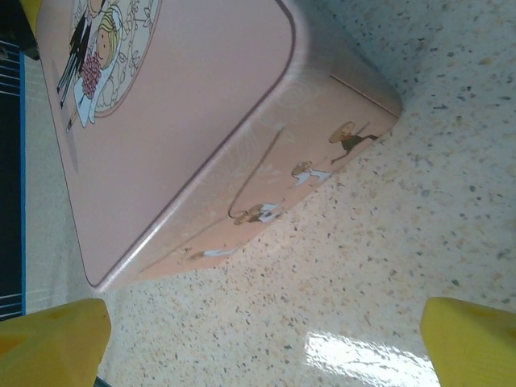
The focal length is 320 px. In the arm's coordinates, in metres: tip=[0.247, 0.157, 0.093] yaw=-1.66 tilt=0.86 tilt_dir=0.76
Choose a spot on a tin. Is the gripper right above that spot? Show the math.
Tin: at (186, 105)
Where the gripper would land: (375, 274)
Error right in the image ≈ -0.035 m
Error up in the image ≈ 0.071 m
Image right, in the arm's axes = (cos(yaw), sin(yaw)) = (cos(-1.66), sin(-1.66)) = (-0.089, -0.996)
Image up, in the arm's axes = (-sin(yaw), cos(yaw)) = (0.996, -0.089)
Move = error right × image right + error up × image up = -0.035 × (-0.089, -0.996) + 0.071 × (0.996, -0.089) = (0.074, 0.029) m
Goal = tip + move = (0.247, 0.157) + (0.074, 0.029) = (0.321, 0.186) m
Length of the move = √(0.074² + 0.029²) = 0.079 m
Lined up (within 0.02 m)? 0.079 ≥ 0.02, so no
